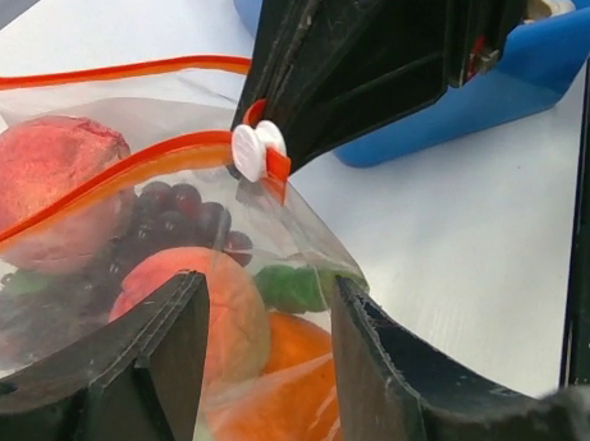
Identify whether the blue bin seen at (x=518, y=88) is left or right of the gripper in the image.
right
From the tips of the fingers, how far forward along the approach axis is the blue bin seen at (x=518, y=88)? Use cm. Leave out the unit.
33.4
